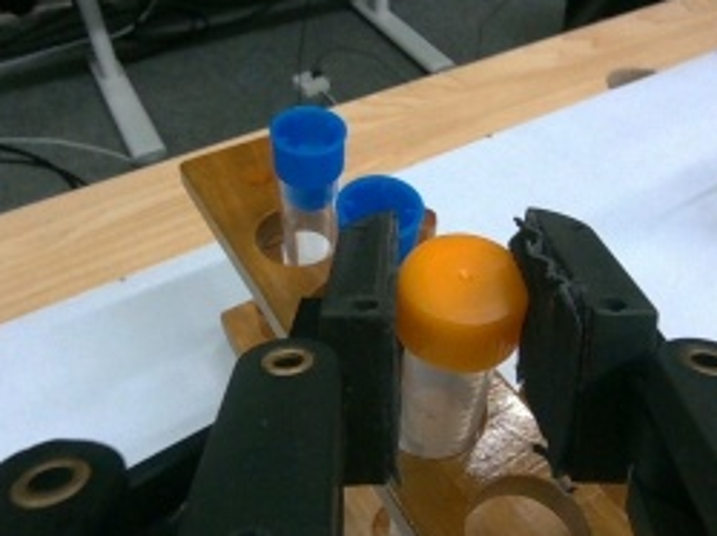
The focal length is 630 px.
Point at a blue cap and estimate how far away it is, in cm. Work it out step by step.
Position in the image: (305, 127)
Edges: (308, 107), (308, 190)
Size in the image = 190 - 107 = 83 px
Real size ~ 1.9 cm
Distance from the camera = focal length * real size / size in the image = 630 * 1.9 / 83 = 14.4 cm
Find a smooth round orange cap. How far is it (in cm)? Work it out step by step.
Position in the image: (463, 293)
Edges: (461, 236), (461, 371)
Size in the image = 371 - 236 = 135 px
Real size ~ 2.0 cm
Distance from the camera = focal length * real size / size in the image = 630 * 2.0 / 135 = 9.3 cm
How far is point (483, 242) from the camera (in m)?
0.09
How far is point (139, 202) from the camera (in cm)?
32.9
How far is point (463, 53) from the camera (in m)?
1.68
